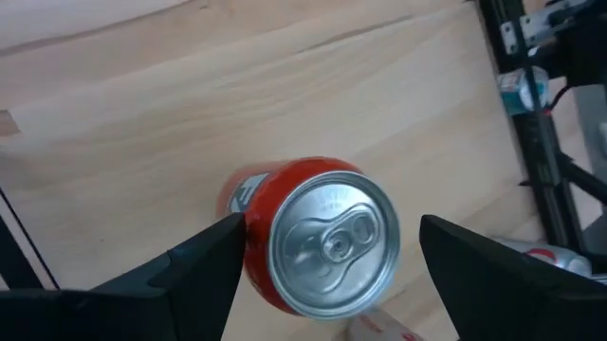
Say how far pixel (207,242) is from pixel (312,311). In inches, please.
~2.0 inches
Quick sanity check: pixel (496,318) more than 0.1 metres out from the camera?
no
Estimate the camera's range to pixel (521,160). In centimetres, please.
~32.9 centimetres
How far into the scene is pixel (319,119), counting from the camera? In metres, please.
~0.241 metres
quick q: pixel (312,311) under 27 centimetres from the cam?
yes
